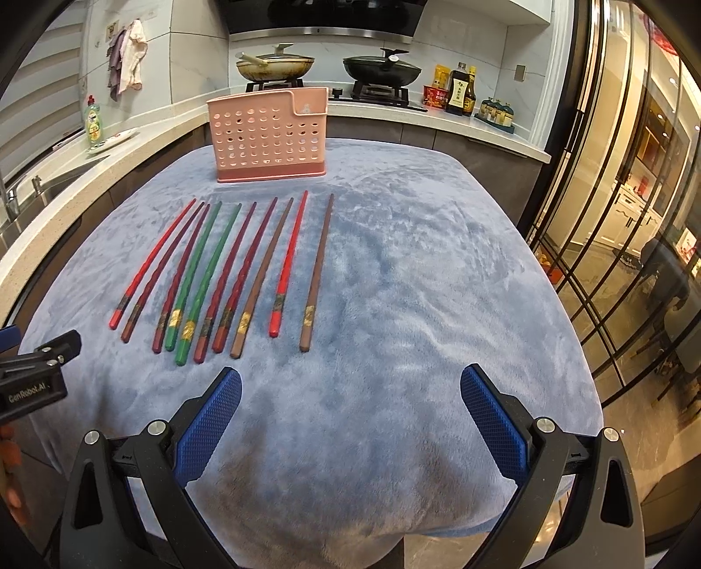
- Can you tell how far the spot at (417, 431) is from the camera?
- 15.5cm
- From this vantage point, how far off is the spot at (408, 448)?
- 14.7cm
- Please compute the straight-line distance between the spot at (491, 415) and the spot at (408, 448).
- 8.6cm
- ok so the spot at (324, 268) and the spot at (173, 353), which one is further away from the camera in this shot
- The spot at (324, 268)
